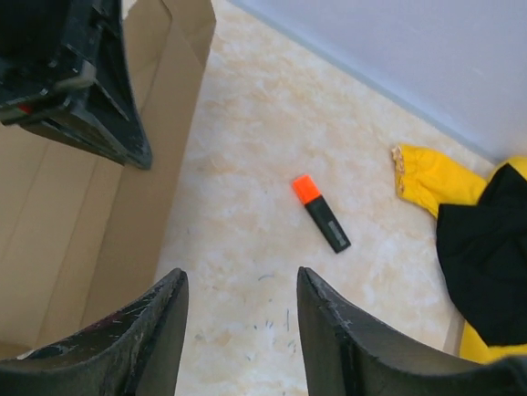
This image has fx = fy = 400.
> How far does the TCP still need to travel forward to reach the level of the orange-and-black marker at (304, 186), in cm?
Approximately 27.4 centimeters.
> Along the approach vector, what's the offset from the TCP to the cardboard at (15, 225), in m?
I'd say 0.188 meters.
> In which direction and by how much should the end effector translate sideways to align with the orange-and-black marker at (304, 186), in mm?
Approximately 70 millimeters right.
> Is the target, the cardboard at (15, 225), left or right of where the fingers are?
The answer is left.
